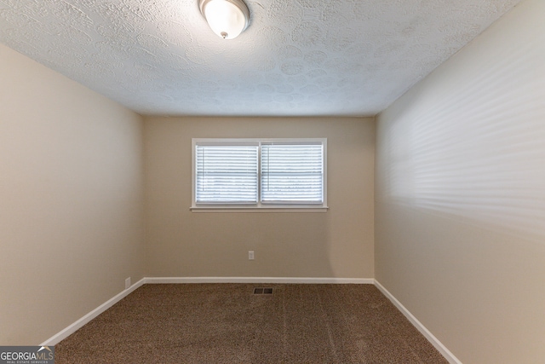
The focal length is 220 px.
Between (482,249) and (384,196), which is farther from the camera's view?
(384,196)

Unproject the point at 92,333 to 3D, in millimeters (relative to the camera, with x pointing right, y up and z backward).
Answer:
(-1694, -1426, -2074)

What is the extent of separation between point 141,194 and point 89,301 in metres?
1.38

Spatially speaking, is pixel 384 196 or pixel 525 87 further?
pixel 384 196

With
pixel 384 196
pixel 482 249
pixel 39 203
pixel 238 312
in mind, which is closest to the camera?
pixel 482 249

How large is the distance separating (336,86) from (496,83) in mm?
1164

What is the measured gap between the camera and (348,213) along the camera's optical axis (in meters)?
3.19

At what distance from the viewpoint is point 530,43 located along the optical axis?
1.19 metres

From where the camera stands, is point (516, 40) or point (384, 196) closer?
point (516, 40)

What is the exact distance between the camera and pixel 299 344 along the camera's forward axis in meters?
1.92

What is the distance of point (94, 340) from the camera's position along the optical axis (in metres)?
1.98

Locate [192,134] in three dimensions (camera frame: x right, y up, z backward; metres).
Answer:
(-1.18, 0.70, -3.23)

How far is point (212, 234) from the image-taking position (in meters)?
3.22

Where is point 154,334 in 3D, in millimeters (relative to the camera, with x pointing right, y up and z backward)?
(-1106, -1430, -2068)

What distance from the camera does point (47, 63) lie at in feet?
5.95

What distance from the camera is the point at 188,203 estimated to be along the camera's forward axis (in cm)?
323

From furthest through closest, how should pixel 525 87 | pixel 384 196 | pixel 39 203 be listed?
pixel 384 196 → pixel 39 203 → pixel 525 87

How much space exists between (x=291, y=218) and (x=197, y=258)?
148cm

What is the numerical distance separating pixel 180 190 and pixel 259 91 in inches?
73.0

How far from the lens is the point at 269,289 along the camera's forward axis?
117 inches

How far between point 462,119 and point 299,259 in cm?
245

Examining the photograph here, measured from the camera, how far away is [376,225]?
3076mm

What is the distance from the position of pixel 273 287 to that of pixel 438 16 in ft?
10.3
